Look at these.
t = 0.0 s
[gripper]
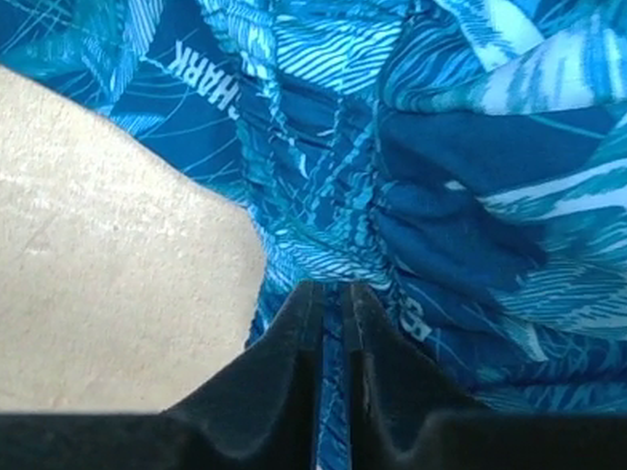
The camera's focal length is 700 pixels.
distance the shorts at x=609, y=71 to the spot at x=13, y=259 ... 16.5 centimeters
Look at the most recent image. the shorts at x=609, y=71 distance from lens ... 11.0 centimeters
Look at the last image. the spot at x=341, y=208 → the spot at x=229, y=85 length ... 5.6 centimeters
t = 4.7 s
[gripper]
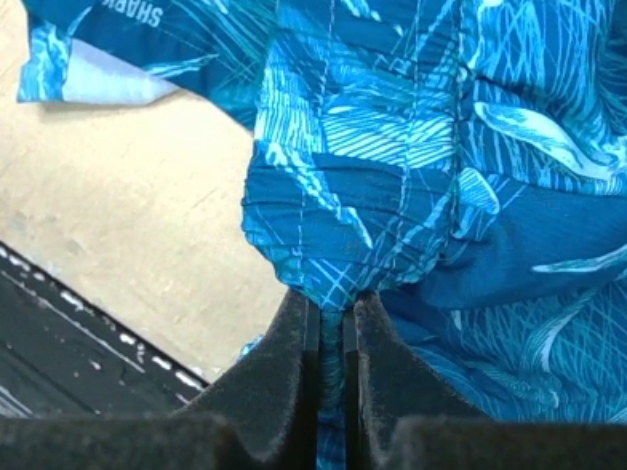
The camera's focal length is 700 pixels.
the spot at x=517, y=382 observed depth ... 16.5 centimeters
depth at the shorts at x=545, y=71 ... 14.0 centimeters
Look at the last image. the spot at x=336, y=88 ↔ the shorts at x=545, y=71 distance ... 4.3 centimeters
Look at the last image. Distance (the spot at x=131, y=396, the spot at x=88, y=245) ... 7.4 centimeters
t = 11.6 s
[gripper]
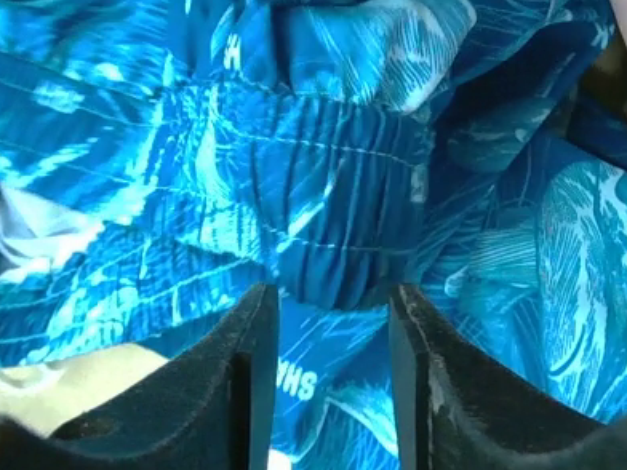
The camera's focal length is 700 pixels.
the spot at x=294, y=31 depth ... 16.7 centimeters
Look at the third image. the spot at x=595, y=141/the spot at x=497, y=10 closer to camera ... the spot at x=497, y=10
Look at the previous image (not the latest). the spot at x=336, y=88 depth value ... 14.0 centimeters
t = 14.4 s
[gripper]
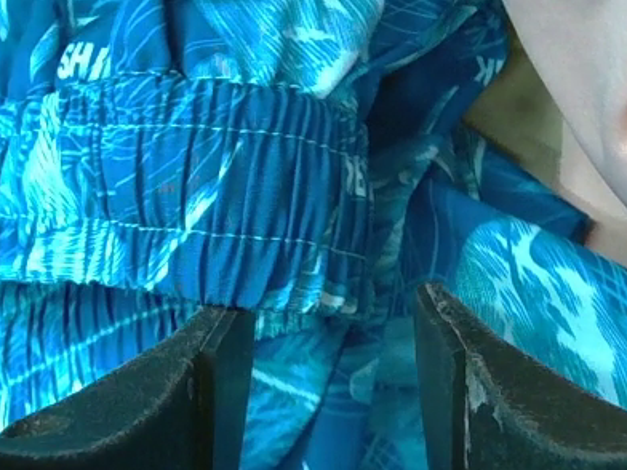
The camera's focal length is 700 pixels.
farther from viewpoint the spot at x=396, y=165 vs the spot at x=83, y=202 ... the spot at x=396, y=165
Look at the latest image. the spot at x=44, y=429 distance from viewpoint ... 7.5 centimeters
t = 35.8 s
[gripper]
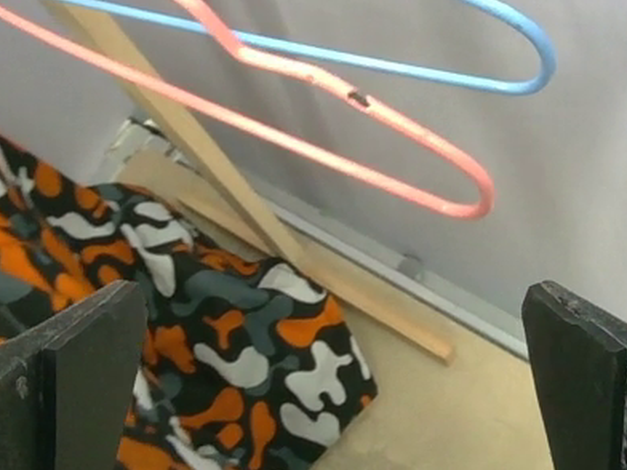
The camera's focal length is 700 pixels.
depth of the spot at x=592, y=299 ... 43.2 centimeters
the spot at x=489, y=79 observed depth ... 30.3 centimeters
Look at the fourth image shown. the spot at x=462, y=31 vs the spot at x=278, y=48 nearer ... the spot at x=278, y=48
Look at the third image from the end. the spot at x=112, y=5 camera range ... 23.3 centimeters
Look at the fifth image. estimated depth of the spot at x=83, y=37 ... 26.7 centimeters
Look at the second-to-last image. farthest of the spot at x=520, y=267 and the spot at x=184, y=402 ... the spot at x=520, y=267
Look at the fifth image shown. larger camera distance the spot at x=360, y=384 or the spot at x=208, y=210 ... the spot at x=208, y=210
